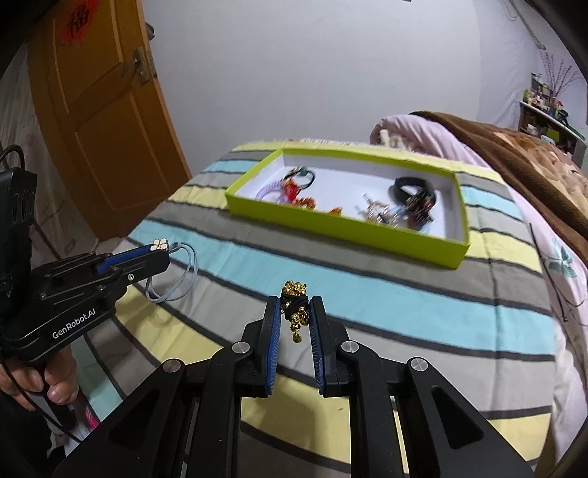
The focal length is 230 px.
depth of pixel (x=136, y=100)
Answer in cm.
67.2 cm

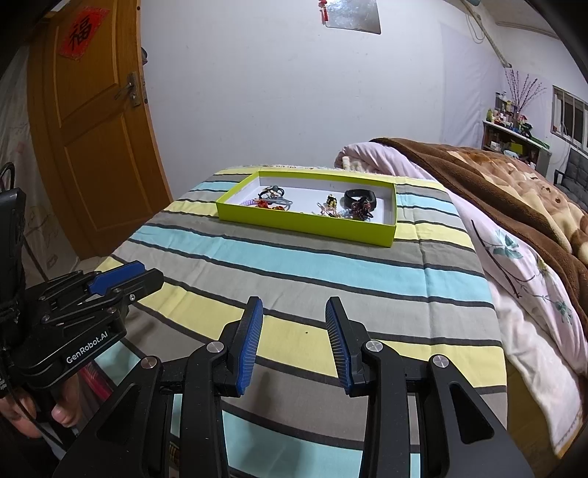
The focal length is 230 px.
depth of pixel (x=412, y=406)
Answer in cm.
12.7 cm

